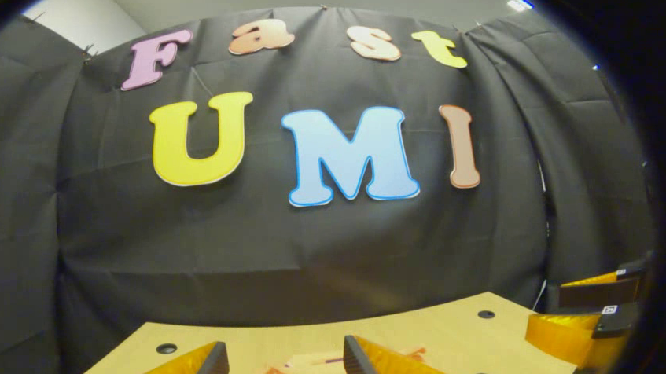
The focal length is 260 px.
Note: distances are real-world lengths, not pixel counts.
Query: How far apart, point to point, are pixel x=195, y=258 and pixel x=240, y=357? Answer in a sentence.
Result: The actual distance between pixel x=195, y=258 and pixel x=240, y=357 is close to 37 cm.
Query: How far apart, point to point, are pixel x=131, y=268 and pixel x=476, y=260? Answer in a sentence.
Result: The actual distance between pixel x=131, y=268 and pixel x=476, y=260 is close to 120 cm.
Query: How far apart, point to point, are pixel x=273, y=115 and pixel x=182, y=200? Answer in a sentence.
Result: The actual distance between pixel x=273, y=115 and pixel x=182, y=200 is close to 43 cm.
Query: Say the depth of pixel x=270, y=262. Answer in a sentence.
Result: Pixel x=270, y=262 appears at a camera distance of 67 cm.
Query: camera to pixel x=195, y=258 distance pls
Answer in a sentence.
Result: Seen from the camera, pixel x=195, y=258 lies at a depth of 64 cm.
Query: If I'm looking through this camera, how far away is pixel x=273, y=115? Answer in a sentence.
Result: Pixel x=273, y=115 has a depth from the camera of 80 cm.
